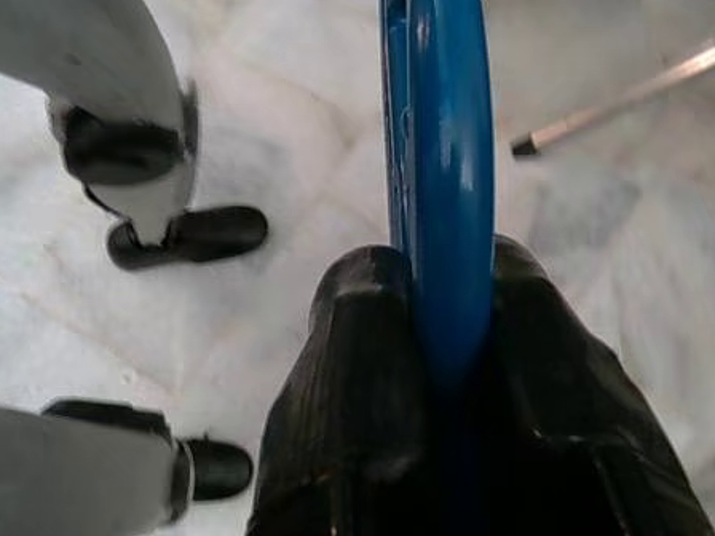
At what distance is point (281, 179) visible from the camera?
0.865 m

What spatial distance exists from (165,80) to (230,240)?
1.181 feet

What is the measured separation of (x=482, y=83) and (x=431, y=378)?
0.100ft

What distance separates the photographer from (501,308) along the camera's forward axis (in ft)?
0.220

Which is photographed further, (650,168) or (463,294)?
(650,168)

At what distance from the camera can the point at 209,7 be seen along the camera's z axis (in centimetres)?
97.1

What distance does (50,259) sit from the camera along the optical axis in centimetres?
81.9

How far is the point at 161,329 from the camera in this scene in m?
0.788

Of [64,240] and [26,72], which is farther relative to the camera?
[64,240]

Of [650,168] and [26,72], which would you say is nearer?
[26,72]

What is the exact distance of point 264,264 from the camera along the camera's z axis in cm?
81.7

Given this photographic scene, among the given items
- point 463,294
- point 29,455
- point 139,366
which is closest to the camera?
point 463,294

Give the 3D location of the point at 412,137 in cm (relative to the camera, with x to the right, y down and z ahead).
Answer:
(0.6, -1.3, 6.6)

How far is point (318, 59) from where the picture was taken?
37.02 inches

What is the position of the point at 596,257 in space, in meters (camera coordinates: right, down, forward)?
(0.315, -0.013, 0.832)

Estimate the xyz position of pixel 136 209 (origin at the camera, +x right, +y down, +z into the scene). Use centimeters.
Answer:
(-17.6, -4.6, 52.2)

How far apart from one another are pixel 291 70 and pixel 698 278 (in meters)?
0.628

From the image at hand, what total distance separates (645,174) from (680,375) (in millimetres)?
281

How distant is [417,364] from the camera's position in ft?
0.208

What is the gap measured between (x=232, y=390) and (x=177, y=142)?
0.389 metres

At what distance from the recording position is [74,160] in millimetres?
411

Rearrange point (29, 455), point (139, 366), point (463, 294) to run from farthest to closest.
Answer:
point (139, 366)
point (29, 455)
point (463, 294)

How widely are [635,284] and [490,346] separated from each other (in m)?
0.832
